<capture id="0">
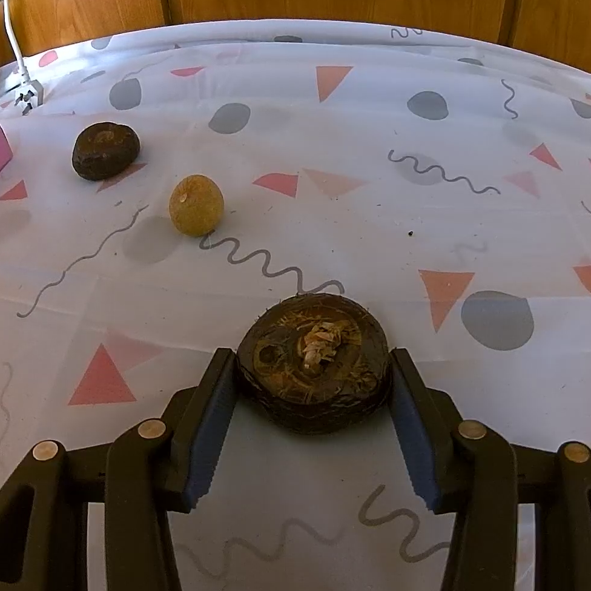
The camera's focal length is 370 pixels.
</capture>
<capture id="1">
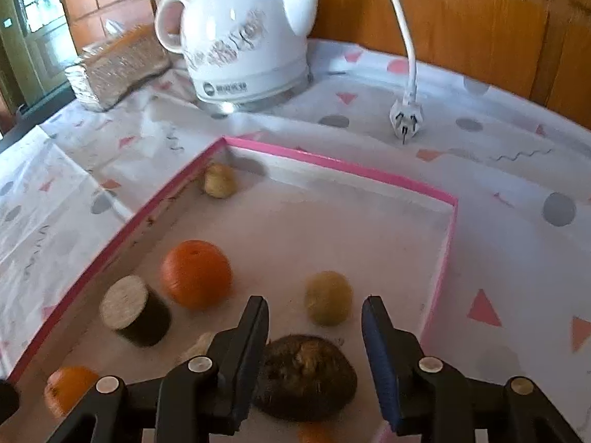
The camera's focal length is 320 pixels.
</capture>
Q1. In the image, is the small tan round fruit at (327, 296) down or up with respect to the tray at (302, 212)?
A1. down

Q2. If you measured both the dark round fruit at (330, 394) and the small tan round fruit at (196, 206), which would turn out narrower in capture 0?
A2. small tan round fruit

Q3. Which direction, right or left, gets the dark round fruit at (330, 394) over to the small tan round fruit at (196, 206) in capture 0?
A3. left

